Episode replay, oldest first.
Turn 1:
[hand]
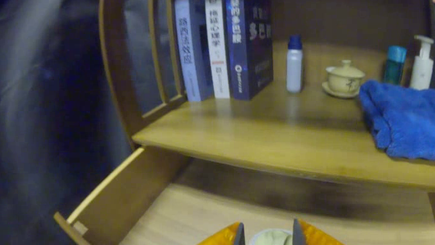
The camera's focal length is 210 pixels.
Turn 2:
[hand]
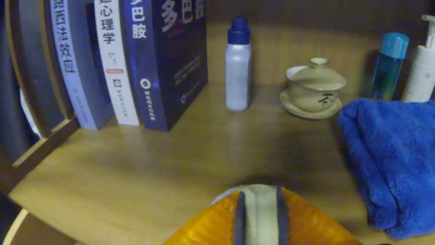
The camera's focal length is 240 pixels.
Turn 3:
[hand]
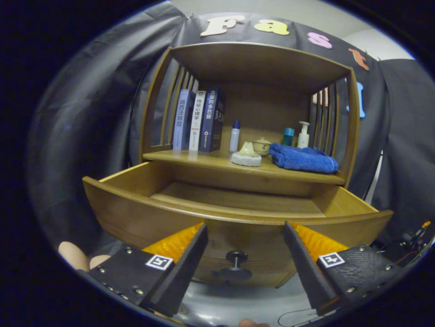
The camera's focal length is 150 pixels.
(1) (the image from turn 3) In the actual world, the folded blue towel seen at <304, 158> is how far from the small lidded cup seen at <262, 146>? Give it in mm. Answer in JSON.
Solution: {"answer_mm": 215}
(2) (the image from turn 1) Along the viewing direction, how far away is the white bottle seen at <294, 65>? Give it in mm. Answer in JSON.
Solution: {"answer_mm": 387}
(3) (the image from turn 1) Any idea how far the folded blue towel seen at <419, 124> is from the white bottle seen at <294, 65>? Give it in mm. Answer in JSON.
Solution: {"answer_mm": 274}
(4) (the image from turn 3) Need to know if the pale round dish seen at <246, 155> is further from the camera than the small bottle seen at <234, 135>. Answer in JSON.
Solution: {"answer": false}
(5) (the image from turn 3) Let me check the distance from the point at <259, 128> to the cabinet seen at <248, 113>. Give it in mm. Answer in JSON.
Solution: {"answer_mm": 94}
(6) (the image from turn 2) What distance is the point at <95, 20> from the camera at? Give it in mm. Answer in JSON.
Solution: {"answer_mm": 228}
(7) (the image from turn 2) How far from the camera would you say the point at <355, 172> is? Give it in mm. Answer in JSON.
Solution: {"answer_mm": 205}
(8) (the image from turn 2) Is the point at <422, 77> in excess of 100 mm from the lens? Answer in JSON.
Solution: {"answer": true}
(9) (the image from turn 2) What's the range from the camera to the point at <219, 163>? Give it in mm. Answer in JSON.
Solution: {"answer_mm": 247}
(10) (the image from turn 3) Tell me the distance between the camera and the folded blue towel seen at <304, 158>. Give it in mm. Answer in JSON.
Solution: {"answer_mm": 320}
